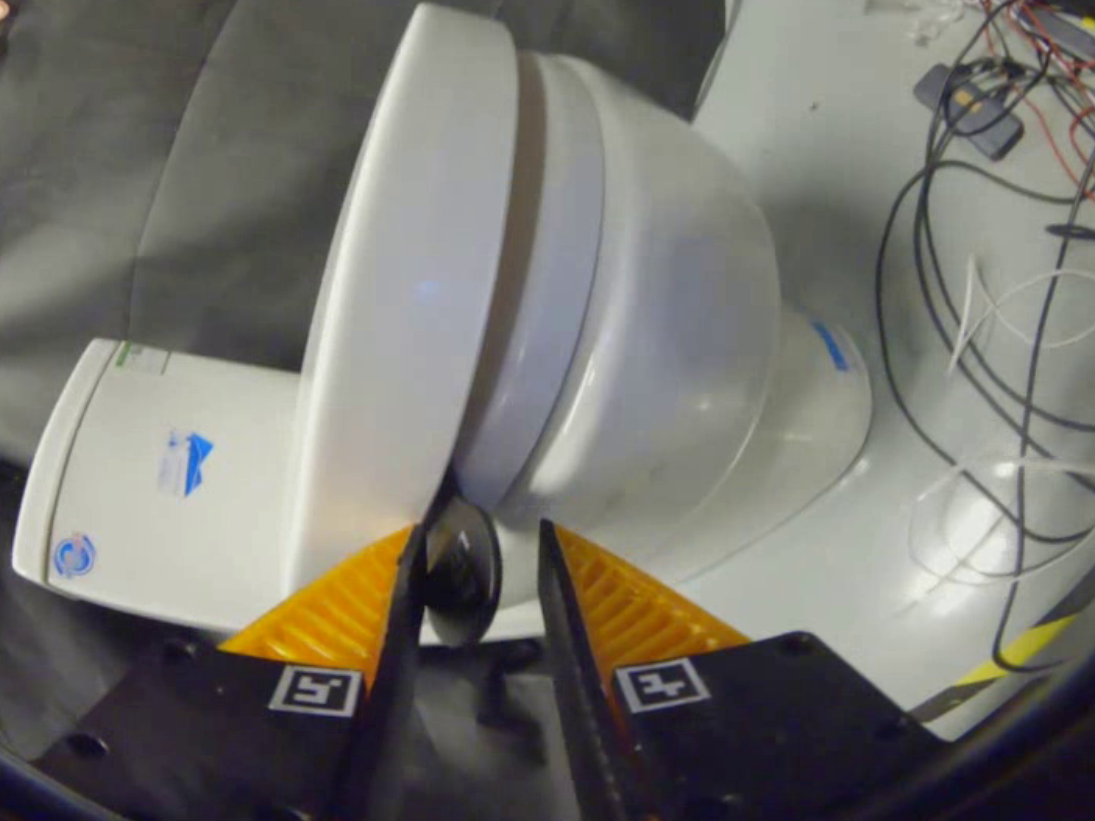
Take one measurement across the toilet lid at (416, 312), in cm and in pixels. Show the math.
True span ≈ 4.4 cm
Endpoints: (319, 289), (483, 328)
Span in pixels = sqrt((483 - 319)^2 + (328 - 289)^2) = 169 px
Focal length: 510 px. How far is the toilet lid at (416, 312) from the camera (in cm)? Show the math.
Depth = focal length * true span / span in pixels = 510 * 4.4 / 169 = 13.3 cm
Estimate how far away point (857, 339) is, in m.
0.39
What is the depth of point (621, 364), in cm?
14.3
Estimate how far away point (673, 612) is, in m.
0.10
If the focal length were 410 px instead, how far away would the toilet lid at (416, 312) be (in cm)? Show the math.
Depth = focal length * true span / span in pixels = 410 * 4.4 / 169 = 10.7 cm
